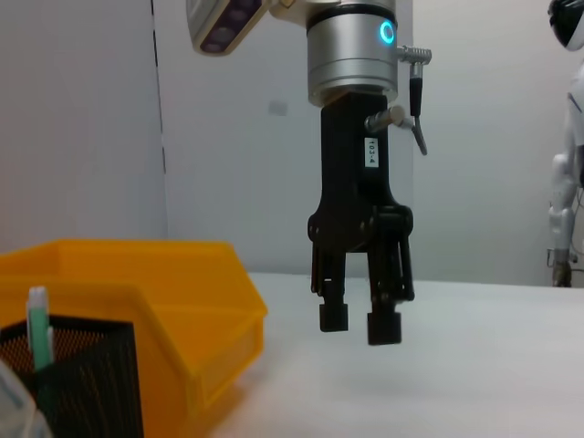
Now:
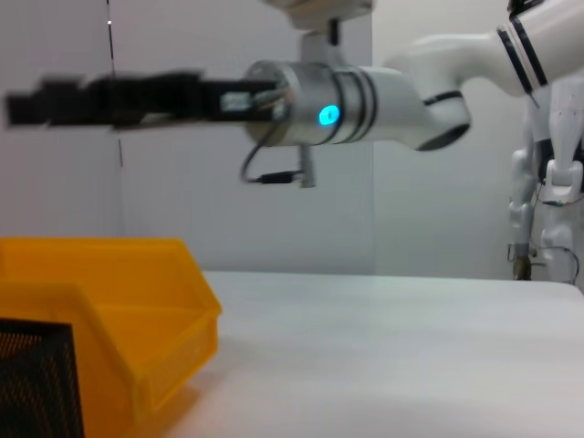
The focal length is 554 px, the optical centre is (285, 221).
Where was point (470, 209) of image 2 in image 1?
[508, 213]
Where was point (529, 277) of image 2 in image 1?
[569, 283]
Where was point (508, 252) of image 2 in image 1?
[548, 257]
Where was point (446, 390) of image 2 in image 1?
[490, 395]
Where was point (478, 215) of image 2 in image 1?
[517, 220]
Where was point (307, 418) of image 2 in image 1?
[351, 419]
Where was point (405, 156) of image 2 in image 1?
[442, 159]
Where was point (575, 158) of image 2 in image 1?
out of view
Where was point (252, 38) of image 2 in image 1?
[293, 45]
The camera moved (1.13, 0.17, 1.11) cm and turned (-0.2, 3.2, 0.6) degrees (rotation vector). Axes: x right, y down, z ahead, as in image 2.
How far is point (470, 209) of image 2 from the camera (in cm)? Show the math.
Match in image 1: (508, 213)
Lens distortion: small
Without the rotation = (508, 213) rotated by (0.2, -3.2, -0.6) degrees = (473, 209)
Parallax in x = 473 − 470 = 3 px, too small to triangulate
Estimated depth ≈ 225.7 cm
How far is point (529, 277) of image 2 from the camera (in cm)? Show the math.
Match in image 1: (569, 283)
Lens distortion: small
Without the rotation = (569, 283) rotated by (0.2, -3.2, -0.6) degrees = (531, 277)
Parallax in x = 531 − 529 = 2 px, too small to triangulate
Estimated depth ≈ 209.6 cm
